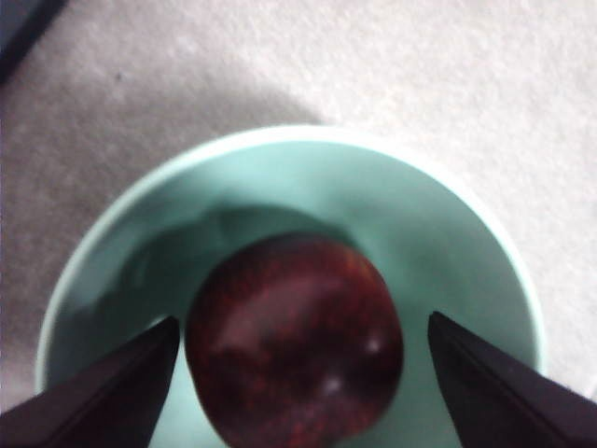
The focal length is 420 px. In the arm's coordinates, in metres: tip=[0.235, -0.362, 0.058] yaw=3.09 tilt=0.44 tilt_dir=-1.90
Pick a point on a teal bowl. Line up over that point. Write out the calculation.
Teal bowl: pixel (308, 177)
Where the gripper would land: (308, 326)
Error right in the picture: about 0.001 m
Error up in the picture: about 0.043 m
Picture right, in the arm's axes = (cos(yaw), sin(yaw)) = (cos(3.09), sin(3.09)) = (-0.999, 0.052)
Picture up, in the arm's axes = (-sin(yaw), cos(yaw)) = (-0.052, -0.999)
Move = error right * picture right + error up * picture up = 0.001 * (-0.999, 0.052) + 0.043 * (-0.052, -0.999) = (-0.003, -0.043) m
New position = tip + move = (0.235, -0.362) + (-0.003, -0.043) = (0.232, -0.405) m
Length of the move = sqrt((-0.003)^2 + (-0.043)^2) = 0.043 m
Lined up already (within 0.02 m)? 0.043 >= 0.02, so no
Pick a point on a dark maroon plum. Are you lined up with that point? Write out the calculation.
Dark maroon plum: pixel (294, 342)
Where the gripper would land: (308, 326)
Error right in the picture: about -0.006 m
Error up in the picture: about 0.001 m
Picture right, in the arm's axes = (cos(yaw), sin(yaw)) = (cos(3.09), sin(3.09)) = (-0.999, 0.052)
Picture up, in the arm's axes = (-sin(yaw), cos(yaw)) = (-0.052, -0.999)
Move = error right * picture right + error up * picture up = -0.006 * (-0.999, 0.052) + 0.001 * (-0.052, -0.999) = (0.006, -0.001) m
New position = tip + move = (0.235, -0.362) + (0.006, -0.001) = (0.241, -0.363) m
Length of the move = sqrt(0.006^2 + (-0.001)^2) = 0.006 m
Lined up (within 0.02 m)? 0.006 < 0.02, so yes
